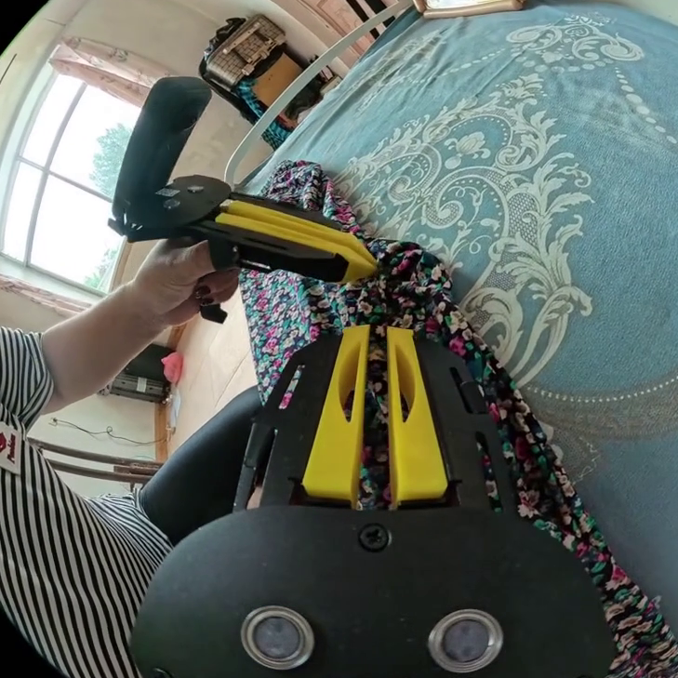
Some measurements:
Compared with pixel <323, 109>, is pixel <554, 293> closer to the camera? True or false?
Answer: True.
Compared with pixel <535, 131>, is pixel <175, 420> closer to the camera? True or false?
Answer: False.
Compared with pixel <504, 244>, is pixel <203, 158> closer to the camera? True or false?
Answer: False.
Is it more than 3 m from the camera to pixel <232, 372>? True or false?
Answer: False.
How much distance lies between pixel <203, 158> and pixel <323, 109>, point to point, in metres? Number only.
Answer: 2.594
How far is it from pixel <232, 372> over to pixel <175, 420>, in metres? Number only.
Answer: 1.802
